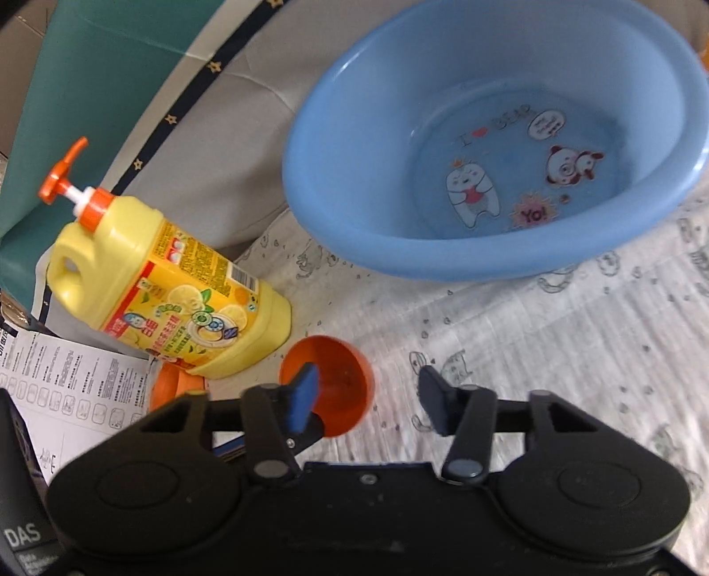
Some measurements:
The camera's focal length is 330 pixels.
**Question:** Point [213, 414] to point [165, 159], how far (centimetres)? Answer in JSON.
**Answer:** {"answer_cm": 36.7}

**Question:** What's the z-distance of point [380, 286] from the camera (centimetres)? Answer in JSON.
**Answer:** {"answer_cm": 25.1}

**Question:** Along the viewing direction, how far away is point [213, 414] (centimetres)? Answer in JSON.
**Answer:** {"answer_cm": 8.4}

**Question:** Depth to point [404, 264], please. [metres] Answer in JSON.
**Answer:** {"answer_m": 0.125}

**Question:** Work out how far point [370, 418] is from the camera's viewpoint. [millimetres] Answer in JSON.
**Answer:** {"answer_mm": 210}

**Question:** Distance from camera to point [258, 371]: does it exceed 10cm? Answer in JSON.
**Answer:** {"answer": true}

